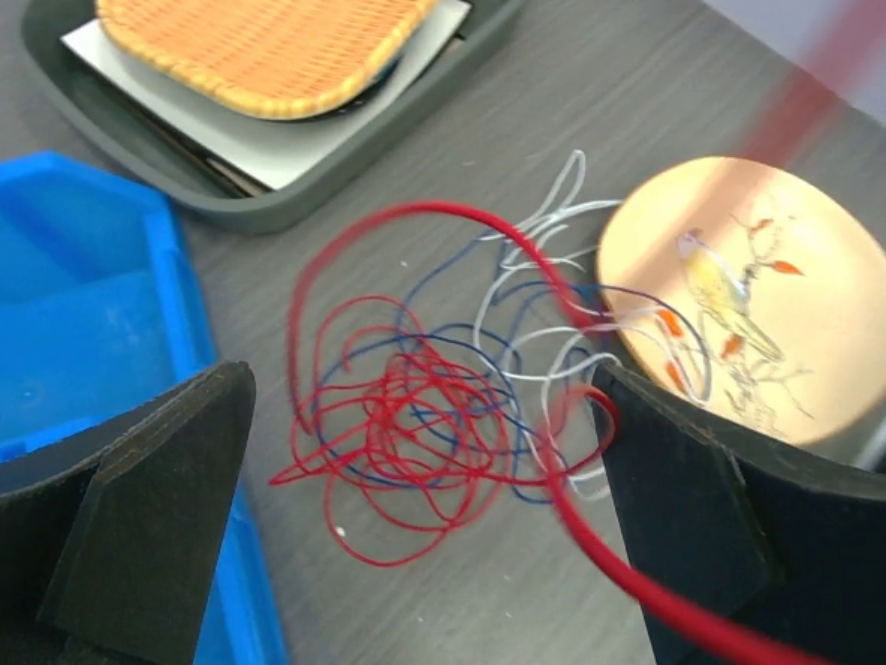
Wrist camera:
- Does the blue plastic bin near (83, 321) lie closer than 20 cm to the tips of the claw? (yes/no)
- no
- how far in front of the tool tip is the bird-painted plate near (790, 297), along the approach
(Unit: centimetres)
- The bird-painted plate near (790, 297) is 17.4 cm ahead.
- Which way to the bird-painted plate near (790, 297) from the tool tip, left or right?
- The bird-painted plate near (790, 297)? right.
